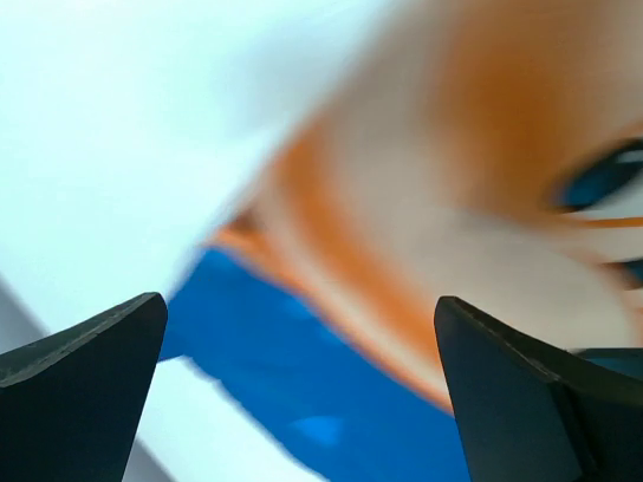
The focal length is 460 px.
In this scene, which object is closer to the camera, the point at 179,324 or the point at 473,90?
the point at 473,90

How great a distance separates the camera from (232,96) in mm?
173

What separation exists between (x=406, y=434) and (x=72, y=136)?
0.733 ft

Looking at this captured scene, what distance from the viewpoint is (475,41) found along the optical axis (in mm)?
132

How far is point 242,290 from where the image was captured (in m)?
0.227

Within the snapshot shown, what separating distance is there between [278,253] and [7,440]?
0.139 metres

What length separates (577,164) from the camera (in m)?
0.139

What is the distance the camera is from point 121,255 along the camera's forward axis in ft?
0.834

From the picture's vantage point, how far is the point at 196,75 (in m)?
0.174

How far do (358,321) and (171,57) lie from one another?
0.438ft

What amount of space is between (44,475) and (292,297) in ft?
0.462

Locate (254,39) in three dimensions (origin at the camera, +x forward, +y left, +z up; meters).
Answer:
(0.158, 0.023, 0.069)

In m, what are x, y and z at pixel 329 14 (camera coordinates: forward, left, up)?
(0.144, -0.002, 0.070)

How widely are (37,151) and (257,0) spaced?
154mm

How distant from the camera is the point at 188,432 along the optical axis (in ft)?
1.131

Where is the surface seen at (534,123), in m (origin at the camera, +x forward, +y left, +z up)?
(0.138, -0.063, 0.035)

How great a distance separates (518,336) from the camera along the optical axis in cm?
10.5

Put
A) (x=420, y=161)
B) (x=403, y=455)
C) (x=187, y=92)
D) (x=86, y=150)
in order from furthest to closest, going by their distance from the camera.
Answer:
1. (x=403, y=455)
2. (x=86, y=150)
3. (x=187, y=92)
4. (x=420, y=161)

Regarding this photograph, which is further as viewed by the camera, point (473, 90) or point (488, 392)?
point (473, 90)

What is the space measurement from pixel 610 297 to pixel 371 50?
11.5 cm

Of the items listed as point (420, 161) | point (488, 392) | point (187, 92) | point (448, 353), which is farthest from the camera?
point (187, 92)

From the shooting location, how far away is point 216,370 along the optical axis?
27.7 cm

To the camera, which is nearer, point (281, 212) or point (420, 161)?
point (420, 161)
